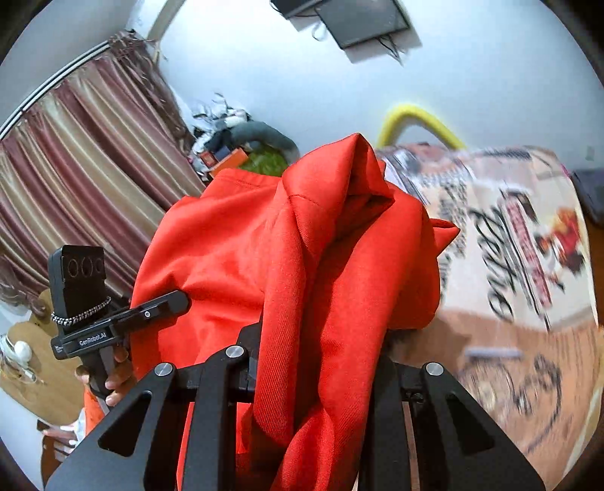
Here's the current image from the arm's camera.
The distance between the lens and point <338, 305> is 0.080 meters.
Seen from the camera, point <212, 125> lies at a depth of 1.560 meters.
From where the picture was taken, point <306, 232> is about 0.081 meters away.
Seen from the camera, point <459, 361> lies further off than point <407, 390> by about 0.189 meters.
